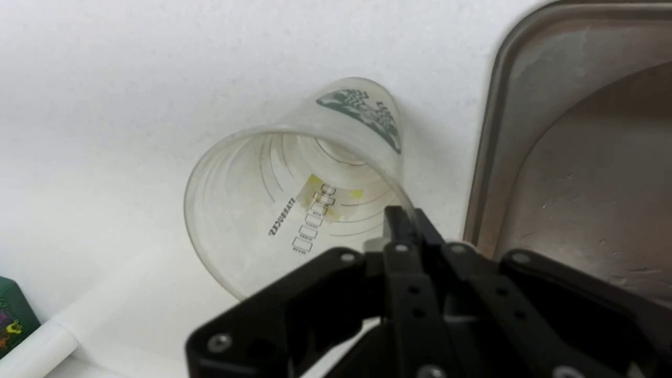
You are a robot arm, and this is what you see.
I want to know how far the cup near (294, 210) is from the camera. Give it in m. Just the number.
0.225
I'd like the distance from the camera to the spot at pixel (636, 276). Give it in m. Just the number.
0.461
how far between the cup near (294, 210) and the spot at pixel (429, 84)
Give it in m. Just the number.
0.116
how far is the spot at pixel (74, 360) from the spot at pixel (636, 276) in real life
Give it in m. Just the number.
0.830
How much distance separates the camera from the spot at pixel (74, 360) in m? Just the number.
0.636
